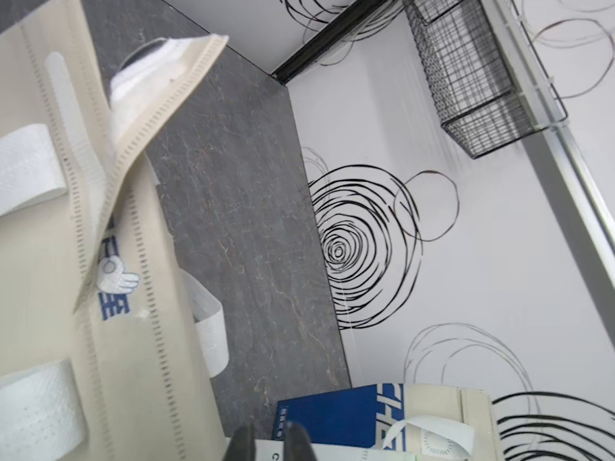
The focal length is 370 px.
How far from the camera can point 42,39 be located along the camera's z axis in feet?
0.445

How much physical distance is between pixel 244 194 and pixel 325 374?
0.314m

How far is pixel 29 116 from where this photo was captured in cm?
13.9

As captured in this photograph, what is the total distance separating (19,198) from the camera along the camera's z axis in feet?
0.426

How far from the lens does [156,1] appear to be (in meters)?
0.593

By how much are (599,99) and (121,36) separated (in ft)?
2.261

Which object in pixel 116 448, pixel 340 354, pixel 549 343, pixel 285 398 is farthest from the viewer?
pixel 340 354

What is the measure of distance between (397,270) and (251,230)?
29.4 centimetres

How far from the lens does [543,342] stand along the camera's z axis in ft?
1.901

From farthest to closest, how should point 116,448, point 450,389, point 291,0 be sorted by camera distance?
point 291,0 → point 450,389 → point 116,448

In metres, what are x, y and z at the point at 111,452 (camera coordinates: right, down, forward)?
(-0.070, 0.074, 0.126)

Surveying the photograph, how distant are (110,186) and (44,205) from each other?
3.4 centimetres

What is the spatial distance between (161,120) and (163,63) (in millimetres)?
24

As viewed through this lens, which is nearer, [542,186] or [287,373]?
[287,373]

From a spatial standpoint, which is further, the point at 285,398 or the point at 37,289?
the point at 285,398

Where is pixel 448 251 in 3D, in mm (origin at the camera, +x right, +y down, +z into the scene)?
(240, 34, 673)

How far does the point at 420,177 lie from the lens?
72.0 centimetres

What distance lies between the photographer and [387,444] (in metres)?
0.375

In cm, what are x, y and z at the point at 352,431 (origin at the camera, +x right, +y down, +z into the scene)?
(4.8, 21.0, 42.3)

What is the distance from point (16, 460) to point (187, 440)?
0.056 metres

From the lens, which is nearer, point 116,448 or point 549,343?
point 116,448

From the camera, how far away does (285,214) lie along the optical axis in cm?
69.5

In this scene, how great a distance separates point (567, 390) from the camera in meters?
0.557
